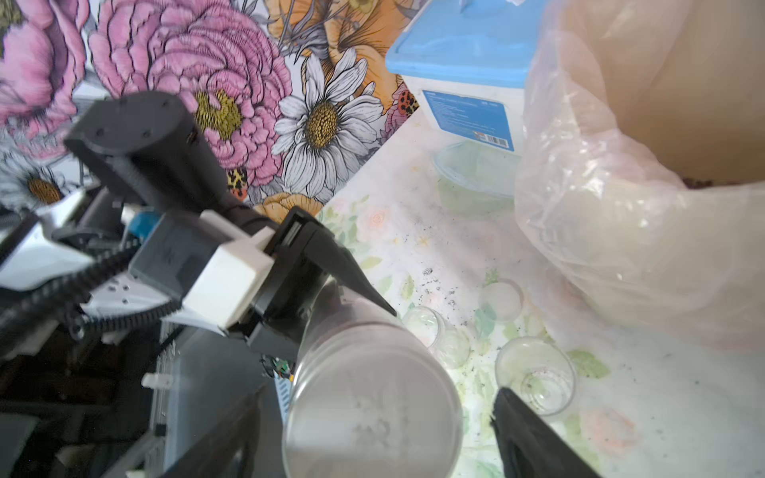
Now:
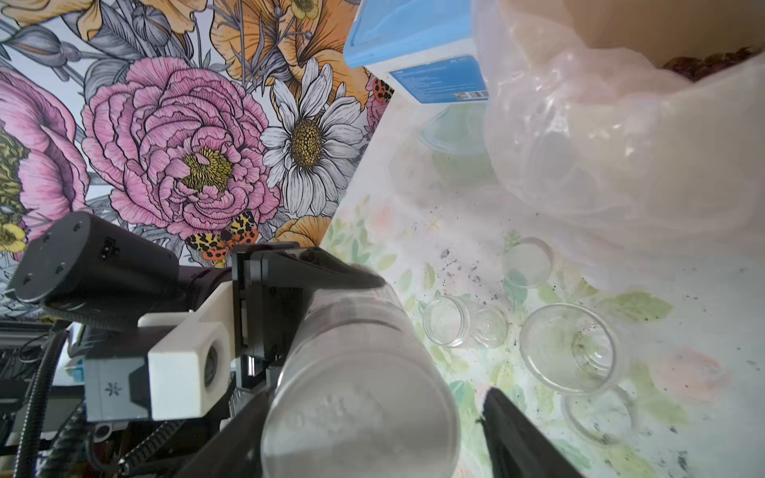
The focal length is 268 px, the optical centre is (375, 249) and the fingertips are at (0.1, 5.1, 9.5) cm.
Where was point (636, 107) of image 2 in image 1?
[658, 192]
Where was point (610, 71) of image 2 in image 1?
[640, 158]
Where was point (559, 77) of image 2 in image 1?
[603, 148]
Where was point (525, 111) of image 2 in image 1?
[568, 166]
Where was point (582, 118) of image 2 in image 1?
[614, 187]
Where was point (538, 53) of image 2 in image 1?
[585, 124]
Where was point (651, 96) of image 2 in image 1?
[671, 188]
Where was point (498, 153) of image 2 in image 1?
[526, 194]
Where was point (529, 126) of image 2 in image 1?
[567, 179]
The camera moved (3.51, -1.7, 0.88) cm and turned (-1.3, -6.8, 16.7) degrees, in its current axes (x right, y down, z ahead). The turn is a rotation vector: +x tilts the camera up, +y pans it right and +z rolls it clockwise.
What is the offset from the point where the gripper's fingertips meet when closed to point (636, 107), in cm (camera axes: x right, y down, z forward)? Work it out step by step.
Same point in image 1: (658, 192)
Lens distortion: small
Corrected for the turn = (658, 192) rotated by (1.3, 6.8, -16.7) degrees = (702, 80)
Parallax in x = 702 - 636 = 66 px
Pixels from centre = 702 - 375 = 327 px
Depth = (focal length · move right - pixels from centre · move ahead) / parallax = (268 · 3.51 - 327 · 0.88) / 66 = (940.68 - 287.76) / 66 = 652.92 / 66 = 9.9 cm
Right of the camera ≈ 9.7 cm
Down from the camera ≈ -4.9 cm
From the fingertips = (right, down, depth) - fingertips = (9.7, -4.9, 9.9) - (0.1, 5.1, 9.5) = (9.6, -10.0, 0.4) cm
Would the fingertips close on that exact spot? no
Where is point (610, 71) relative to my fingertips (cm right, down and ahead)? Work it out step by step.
Same point in image 1: (640, 158)
Lens distortion: small
Corrected for the turn = (640, 158) rotated by (1.3, 6.8, -16.7) degrees = (669, 50)
Parallax in x = 669 - 610 = 59 px
Pixels from centre = 669 - 375 = 294 px
Depth = (focal length · move right - pixels from centre · move ahead) / parallax = (268 · 3.51 - 294 · 0.88) / 59 = (940.68 - 258.72) / 59 = 681.96 / 59 = 11.6 cm
Right of the camera ≈ 10.2 cm
Down from the camera ≈ -7.2 cm
From the fingertips = (right, down, depth) - fingertips = (10.2, -7.2, 11.6) - (0.1, 5.1, 9.5) = (10.1, -12.3, 2.1) cm
Would the fingertips close on that exact spot? no
